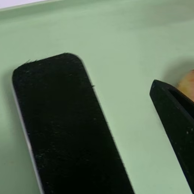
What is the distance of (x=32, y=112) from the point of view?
15.9cm

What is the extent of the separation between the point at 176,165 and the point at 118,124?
0.053 metres

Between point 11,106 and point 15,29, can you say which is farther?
point 15,29

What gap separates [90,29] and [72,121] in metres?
0.102

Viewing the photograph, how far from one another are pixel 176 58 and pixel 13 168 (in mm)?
170

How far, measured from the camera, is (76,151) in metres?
0.158

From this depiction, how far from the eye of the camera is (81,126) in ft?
0.537

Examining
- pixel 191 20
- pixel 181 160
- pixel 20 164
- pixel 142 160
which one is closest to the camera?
pixel 181 160

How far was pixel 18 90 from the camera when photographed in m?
0.162

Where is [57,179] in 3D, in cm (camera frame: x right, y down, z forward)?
(-2.5, 5.2, 15.0)

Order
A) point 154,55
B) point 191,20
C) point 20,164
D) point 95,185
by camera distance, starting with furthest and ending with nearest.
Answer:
point 191,20 > point 154,55 > point 20,164 > point 95,185

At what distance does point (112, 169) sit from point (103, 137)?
20mm

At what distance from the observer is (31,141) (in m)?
0.153

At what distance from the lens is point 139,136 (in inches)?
7.99

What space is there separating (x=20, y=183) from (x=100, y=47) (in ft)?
0.440

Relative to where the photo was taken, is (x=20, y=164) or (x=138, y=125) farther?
(x=138, y=125)

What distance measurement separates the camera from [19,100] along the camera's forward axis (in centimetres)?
16.0

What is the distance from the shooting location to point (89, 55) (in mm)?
217

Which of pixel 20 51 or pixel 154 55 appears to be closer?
pixel 20 51

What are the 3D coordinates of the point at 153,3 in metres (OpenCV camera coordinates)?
(0.053, -0.091, 0.249)

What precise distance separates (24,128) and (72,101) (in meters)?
0.038

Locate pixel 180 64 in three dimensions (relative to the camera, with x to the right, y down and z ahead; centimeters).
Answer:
(7.2, -2.9, 23.2)

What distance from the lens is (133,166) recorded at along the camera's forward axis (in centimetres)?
19.4
